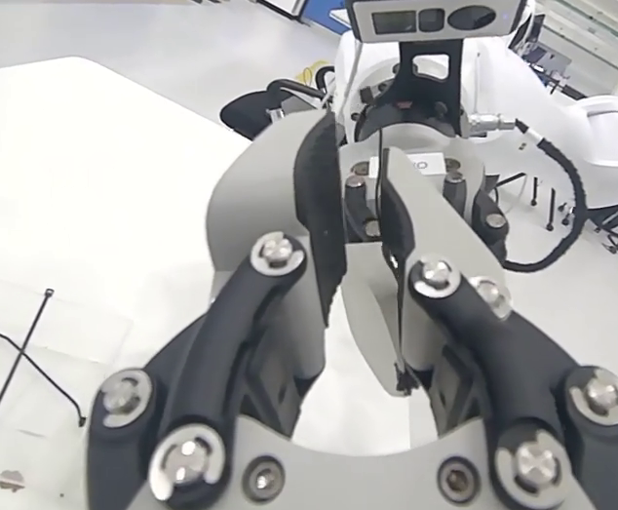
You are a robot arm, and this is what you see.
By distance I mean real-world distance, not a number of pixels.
How distant is the spot at pixel <47, 303> from the spot at pixel <593, 294>? Reply in plain English.
Answer:
Straight-line distance, the spot at pixel <593, 294> to the spot at pixel <47, 303>: 2.89 m.
What is the true 3D distance from the spot at pixel <94, 208> to the spot at pixel <139, 51>? Answer in a sentence.
Answer:
As the crow flies, the spot at pixel <94, 208> to the spot at pixel <139, 51> is 2.52 m.
Tell me how far into the scene the spot at pixel <586, 351> sits, measured from the camera. Answer in a sentence.
Answer:
Seen from the camera, the spot at pixel <586, 351> lies at a depth of 2.05 m.
Please report the distance between the lens and the spot at pixel <593, 294>. Answer in a sentence.
Answer:
The distance from the camera to the spot at pixel <593, 294> is 2.61 m.
Of the spot at pixel <169, 141> and the spot at pixel <47, 303>, which is a longer way from the camera? Answer in a sentence.
Answer:
Between the spot at pixel <169, 141> and the spot at pixel <47, 303>, the greater distance from the camera belongs to the spot at pixel <169, 141>.
Which lies at a shorter distance from the camera: the spot at pixel <139, 51> or the spot at pixel <94, 208>? Answer in a sentence.
Answer:
Between the spot at pixel <139, 51> and the spot at pixel <94, 208>, the one closer to the camera is the spot at pixel <94, 208>.
